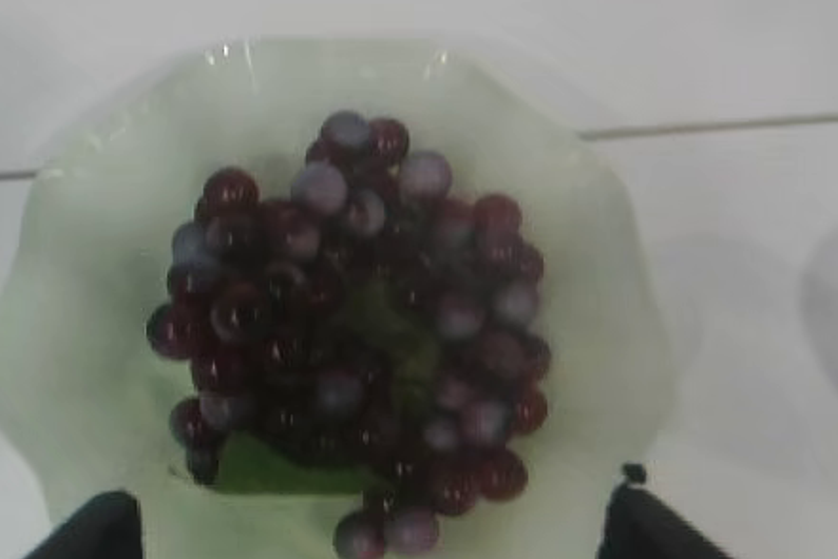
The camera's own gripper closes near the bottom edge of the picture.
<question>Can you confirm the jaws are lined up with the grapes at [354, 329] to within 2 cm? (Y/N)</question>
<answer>N.</answer>
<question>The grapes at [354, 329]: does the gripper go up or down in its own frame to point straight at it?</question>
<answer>For pointing at the grapes at [354, 329], the required vertical shift in gripper coordinates is down.</answer>
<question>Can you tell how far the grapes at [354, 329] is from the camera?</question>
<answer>The grapes at [354, 329] appear at a camera distance of 31.6 cm.</answer>
